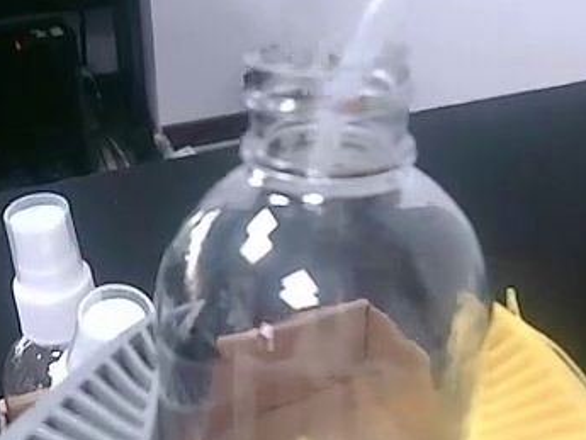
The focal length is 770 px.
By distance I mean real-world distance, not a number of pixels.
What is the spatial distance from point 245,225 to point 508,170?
0.512 m

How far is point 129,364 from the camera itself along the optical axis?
4.23 inches

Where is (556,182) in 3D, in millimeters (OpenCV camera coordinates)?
(194, -28, 563)

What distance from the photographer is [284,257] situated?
93mm

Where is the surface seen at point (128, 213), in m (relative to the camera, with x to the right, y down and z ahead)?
(-0.111, -0.005, 0.522)

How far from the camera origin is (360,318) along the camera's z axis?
0.093 metres

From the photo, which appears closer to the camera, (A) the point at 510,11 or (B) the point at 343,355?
(B) the point at 343,355

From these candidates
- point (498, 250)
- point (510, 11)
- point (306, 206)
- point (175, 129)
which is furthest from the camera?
point (175, 129)

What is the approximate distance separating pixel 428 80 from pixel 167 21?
92.1 cm

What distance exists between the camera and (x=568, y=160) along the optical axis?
591 mm

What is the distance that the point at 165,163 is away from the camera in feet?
1.903

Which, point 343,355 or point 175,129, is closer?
point 343,355

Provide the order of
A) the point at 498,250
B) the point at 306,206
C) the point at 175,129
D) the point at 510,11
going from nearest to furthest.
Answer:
the point at 306,206
the point at 498,250
the point at 510,11
the point at 175,129

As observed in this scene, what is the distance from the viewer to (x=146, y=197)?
540mm

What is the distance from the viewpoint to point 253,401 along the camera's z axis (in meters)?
0.095

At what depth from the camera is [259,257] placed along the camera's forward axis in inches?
3.71

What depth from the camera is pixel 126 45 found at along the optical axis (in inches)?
81.04

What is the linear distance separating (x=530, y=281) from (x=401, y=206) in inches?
15.54

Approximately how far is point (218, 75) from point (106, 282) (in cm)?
168.4

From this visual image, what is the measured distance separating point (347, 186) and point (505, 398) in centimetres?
3.7

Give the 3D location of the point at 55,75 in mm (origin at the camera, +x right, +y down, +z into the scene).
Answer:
(-564, -343, 1829)

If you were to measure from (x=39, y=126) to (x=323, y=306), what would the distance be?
1.913m

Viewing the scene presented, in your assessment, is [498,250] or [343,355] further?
[498,250]
